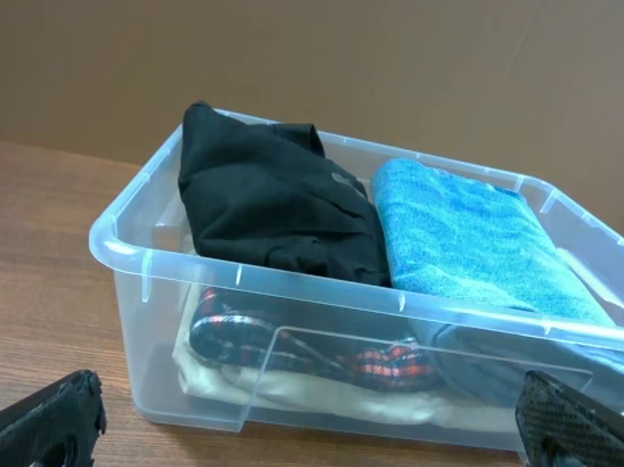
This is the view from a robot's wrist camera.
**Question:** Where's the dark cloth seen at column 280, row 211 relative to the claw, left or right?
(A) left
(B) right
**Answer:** (A) left

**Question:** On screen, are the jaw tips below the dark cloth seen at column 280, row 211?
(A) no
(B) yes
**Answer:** (B) yes

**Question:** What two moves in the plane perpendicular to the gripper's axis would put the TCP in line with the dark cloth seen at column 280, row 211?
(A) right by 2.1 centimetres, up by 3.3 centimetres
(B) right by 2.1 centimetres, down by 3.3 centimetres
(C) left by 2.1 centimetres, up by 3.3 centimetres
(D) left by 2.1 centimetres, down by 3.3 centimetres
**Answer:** (D) left by 2.1 centimetres, down by 3.3 centimetres

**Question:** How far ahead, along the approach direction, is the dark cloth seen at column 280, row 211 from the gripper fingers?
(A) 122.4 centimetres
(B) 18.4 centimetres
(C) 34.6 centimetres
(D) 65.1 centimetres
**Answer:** (B) 18.4 centimetres

